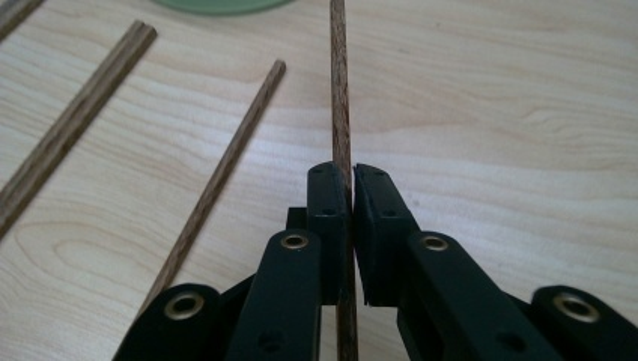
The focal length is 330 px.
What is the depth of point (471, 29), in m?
0.210
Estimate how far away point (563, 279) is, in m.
0.147
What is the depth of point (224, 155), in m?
0.170
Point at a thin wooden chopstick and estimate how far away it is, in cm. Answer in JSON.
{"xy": [346, 304], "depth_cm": 8.6}
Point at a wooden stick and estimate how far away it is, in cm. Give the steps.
Position in the image: (65, 131)
Endpoints: (58, 118), (80, 136)
Size in pixels = sqrt((80 - 58)^2 + (136 - 118)^2) = 28 px
Real size: about 1.4 cm
Depth = focal length * real size / size in pixels = 330 * 1.4 / 28 = 16.5 cm
